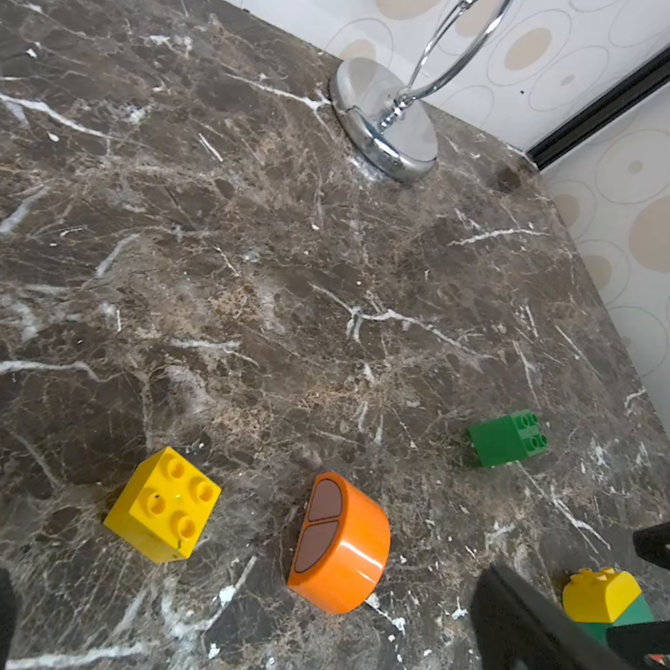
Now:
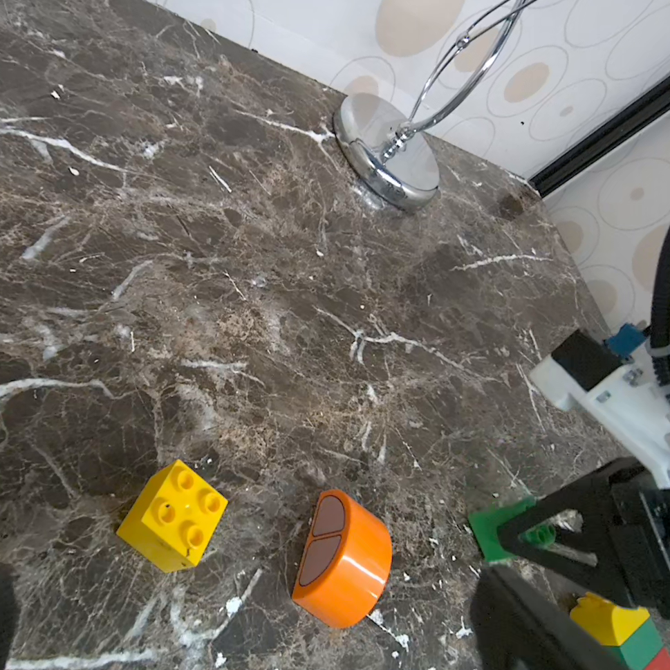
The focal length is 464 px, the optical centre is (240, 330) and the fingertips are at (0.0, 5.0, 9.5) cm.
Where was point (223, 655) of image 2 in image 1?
[217, 646]
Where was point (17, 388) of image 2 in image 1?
out of view
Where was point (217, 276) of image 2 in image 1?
[208, 251]
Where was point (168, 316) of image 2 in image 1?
[156, 293]
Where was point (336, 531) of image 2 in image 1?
[333, 516]
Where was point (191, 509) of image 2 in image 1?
[182, 499]
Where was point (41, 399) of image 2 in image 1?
[20, 383]
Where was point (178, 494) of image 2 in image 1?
[168, 484]
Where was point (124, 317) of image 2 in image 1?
[110, 294]
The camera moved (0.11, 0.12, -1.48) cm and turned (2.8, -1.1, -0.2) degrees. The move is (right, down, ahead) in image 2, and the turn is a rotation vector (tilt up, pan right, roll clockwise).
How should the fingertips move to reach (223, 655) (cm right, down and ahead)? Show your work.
In image 1: (217, 646)
Lens distortion: small
With the camera's turn undone = (217, 646) rotated by (-2.8, 1.1, 0.2) degrees = (224, 680)
Disparity in y = 680 - 655 = 25 px
Pixels from centre = 680 - 330 = 350 px
Depth = (focal length * move down - pixels from centre * move ahead) / disparity = (464 * 0.12 - 350 * (-1.48)) / 25 = (55.68 - (-518)) / 25 = 573.68 / 25 = 22.9 cm
Right of the camera: about -0.8 cm
Down from the camera: about 15.0 cm
Offset = (right, down, depth) - fingertips = (-0.8, 15.0, 22.9) - (0.0, 5.0, 9.5) = (-0.8, 10.0, 13.4) cm
Between the fingers? no
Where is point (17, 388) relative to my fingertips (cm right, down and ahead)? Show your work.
In image 1: out of view, so can't triangulate
Depth by eye: about 23.2 cm
Right of the camera: about -11.1 cm
Down from the camera: about 2.7 cm
Offset = (right, down, depth) - fingertips = (-11.1, 2.7, 23.2) - (0.0, 5.0, 9.5) = (-11.1, -2.3, 13.7) cm
Between the fingers? no
